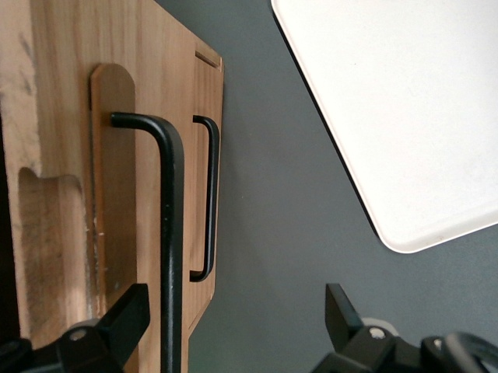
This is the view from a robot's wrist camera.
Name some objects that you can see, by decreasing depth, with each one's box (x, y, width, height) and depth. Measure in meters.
1. white tray: [272, 0, 226, 253], 0.359 m
2. wooden cabinet: [0, 0, 223, 372], 0.121 m

